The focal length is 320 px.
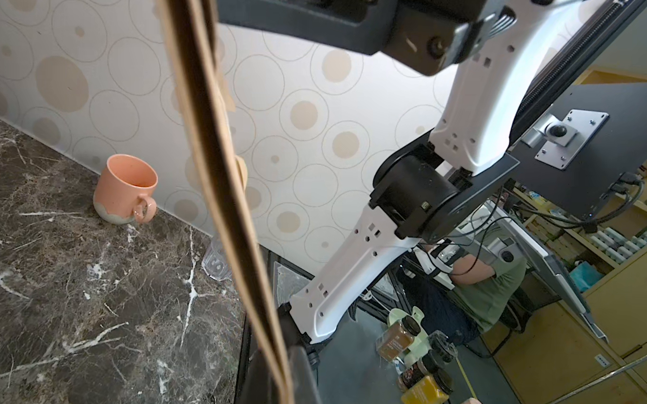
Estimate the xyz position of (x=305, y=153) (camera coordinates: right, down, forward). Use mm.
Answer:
(-44, -102, 706)

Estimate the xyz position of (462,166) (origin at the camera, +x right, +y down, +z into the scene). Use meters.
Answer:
(0.146, -0.037, 0.370)

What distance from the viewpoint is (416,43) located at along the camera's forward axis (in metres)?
0.13

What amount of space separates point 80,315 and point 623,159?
33.58 inches

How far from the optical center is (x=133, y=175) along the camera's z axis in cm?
55.2

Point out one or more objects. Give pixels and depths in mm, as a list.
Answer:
- pink mug (125,197): 506 mm

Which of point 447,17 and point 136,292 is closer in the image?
point 447,17

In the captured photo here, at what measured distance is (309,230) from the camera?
0.80m

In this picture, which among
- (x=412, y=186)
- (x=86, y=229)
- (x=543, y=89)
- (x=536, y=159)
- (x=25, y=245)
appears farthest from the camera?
(x=536, y=159)

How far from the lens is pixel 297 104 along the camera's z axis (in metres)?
0.66

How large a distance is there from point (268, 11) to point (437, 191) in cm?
31.3

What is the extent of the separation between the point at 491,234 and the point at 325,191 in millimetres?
440

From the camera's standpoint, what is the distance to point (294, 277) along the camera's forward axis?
79.2 cm

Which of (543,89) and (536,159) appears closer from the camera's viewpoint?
(543,89)

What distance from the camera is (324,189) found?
753mm

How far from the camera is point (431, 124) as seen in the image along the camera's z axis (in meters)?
0.71

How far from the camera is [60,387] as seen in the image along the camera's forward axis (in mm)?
334

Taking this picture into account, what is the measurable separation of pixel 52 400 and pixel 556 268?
0.81m
